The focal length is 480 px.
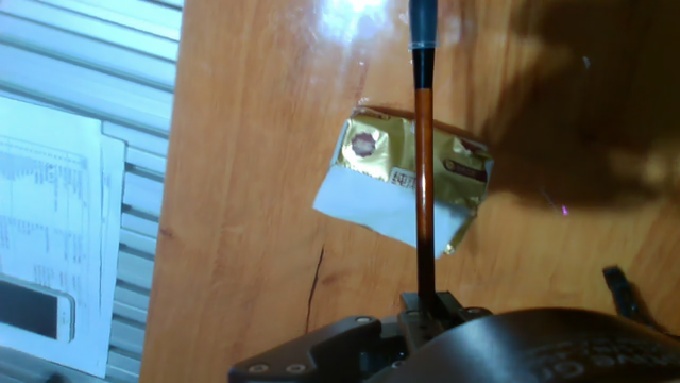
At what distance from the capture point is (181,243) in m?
0.493

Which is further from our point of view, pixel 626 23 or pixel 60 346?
pixel 60 346

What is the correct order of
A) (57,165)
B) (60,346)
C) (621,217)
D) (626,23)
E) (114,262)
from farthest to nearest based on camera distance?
(60,346), (114,262), (57,165), (621,217), (626,23)

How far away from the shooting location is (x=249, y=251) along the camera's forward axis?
1.593 feet

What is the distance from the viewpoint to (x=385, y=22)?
1.293ft

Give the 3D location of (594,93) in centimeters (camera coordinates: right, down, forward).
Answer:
(20.1, -8.1, 39.1)

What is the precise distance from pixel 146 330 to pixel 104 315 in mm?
51

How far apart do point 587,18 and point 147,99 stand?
38.3 cm

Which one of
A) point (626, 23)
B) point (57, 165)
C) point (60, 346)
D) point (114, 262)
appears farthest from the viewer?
point (60, 346)

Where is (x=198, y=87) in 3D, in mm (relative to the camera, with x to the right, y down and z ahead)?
(-134, -95, 435)

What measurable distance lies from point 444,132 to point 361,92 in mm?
82

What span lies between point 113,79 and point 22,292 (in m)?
0.280

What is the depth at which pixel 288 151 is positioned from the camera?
1.457 feet

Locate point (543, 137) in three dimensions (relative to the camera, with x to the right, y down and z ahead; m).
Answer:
(0.167, -0.047, 0.409)

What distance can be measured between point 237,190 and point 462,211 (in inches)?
8.54

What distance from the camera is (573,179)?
1.368 ft

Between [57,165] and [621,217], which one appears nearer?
[621,217]

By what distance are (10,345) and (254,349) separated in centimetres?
30.7

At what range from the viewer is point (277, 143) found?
44.3 centimetres

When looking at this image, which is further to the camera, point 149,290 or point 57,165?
point 149,290

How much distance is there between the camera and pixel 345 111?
42.4cm

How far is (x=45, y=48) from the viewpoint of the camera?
1.461 ft

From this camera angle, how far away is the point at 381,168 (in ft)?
1.235
